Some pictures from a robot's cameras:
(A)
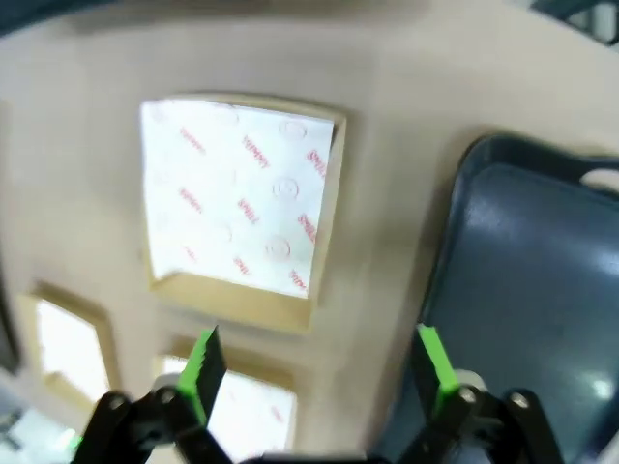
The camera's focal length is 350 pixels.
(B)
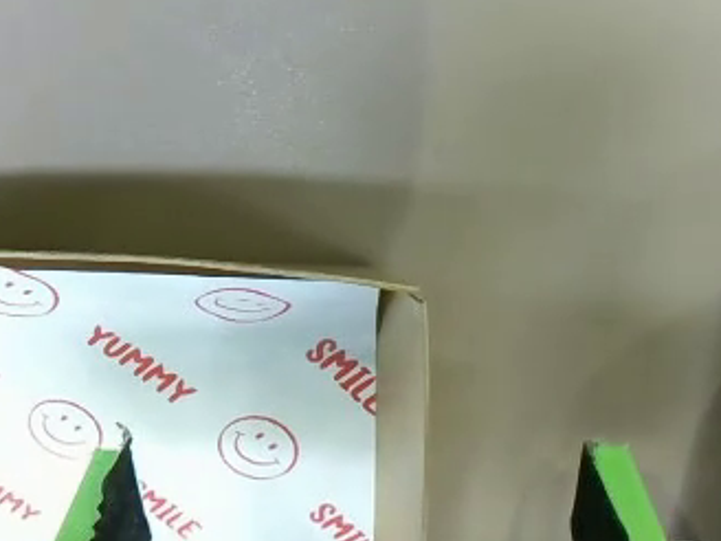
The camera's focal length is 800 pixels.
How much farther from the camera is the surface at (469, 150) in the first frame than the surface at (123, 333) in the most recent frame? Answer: 3.1 centimetres
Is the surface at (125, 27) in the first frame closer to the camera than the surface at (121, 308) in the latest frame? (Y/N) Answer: N
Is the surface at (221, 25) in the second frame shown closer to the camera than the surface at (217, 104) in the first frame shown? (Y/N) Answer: Y
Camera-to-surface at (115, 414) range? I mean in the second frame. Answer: around 16.8 centimetres
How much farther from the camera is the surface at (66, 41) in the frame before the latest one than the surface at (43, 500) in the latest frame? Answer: 4.7 centimetres
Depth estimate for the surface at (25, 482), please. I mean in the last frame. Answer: around 17.9 centimetres
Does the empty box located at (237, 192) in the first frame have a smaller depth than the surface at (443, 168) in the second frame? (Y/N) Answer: N
